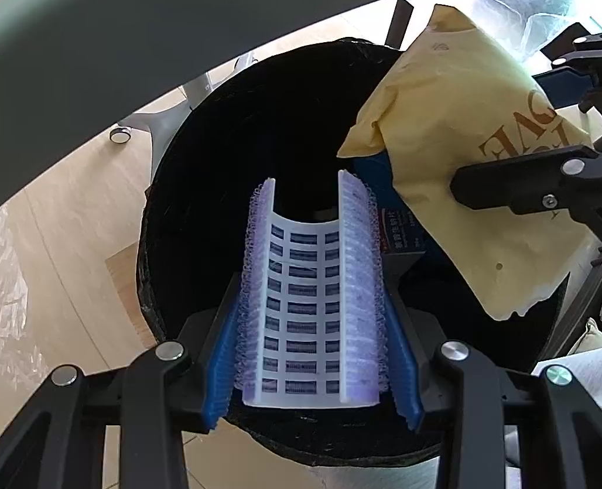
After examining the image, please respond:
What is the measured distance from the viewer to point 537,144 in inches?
3.94

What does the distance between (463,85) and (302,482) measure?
37.01 inches

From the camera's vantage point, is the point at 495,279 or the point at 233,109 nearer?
the point at 495,279

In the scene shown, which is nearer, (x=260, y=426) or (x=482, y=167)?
(x=482, y=167)

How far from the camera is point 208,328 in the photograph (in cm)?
8.8

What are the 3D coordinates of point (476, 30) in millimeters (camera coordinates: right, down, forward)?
(72, -85, 114)

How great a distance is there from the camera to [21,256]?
0.85 m

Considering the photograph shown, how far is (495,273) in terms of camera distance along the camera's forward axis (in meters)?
0.12

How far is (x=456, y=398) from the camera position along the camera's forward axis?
0.211 feet

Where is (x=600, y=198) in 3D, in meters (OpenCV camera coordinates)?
(0.081, -0.009, 0.072)

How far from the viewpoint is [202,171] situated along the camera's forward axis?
18.4 cm

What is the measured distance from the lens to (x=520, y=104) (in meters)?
0.10

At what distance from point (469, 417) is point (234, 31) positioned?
0.09m

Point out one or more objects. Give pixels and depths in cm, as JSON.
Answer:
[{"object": "table", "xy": [208, 10], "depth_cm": 5.5}]

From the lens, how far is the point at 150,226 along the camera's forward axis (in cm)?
16.1

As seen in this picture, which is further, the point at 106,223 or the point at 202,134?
the point at 106,223

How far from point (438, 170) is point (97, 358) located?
37.05 inches

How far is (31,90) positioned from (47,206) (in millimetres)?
1113
